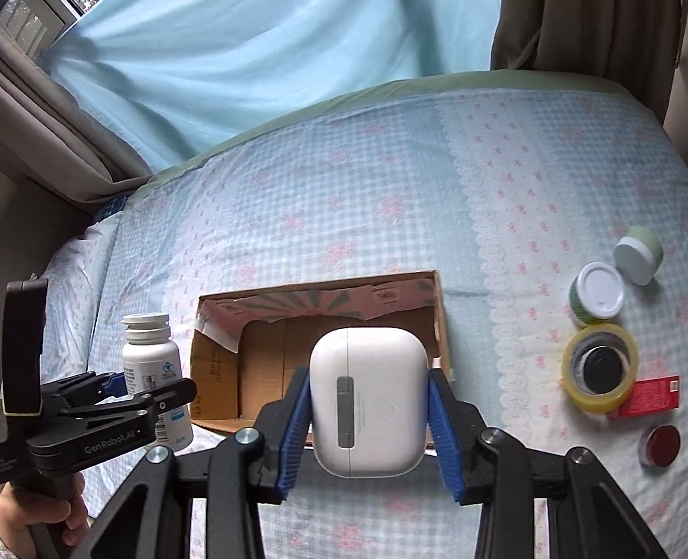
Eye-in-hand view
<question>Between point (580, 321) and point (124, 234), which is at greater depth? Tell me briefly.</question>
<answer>Of point (580, 321) and point (124, 234), the camera is farther from point (124, 234).</answer>
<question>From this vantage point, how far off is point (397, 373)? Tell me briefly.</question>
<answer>Seen from the camera, point (397, 373) lies at a depth of 3.9 in.</answer>
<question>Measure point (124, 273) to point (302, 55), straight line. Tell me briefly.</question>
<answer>The estimated distance from point (302, 55) to point (124, 273) is 29.9 in.</answer>
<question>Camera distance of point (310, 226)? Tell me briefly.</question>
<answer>The distance between the lens and point (310, 226) is 19.4 in.</answer>
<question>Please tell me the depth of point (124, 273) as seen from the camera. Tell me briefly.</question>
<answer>Relative to the camera, point (124, 273) sits at a depth of 26.9 in.</answer>
